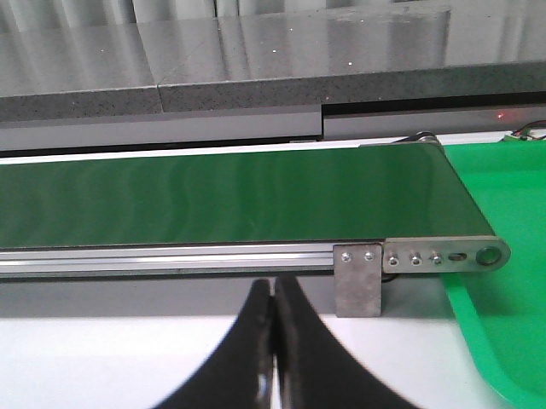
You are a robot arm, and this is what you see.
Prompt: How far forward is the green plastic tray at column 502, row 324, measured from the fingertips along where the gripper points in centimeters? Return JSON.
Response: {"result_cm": 14.1}

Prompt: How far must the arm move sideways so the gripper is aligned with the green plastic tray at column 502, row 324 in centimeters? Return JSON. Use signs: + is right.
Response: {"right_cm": 15.8}

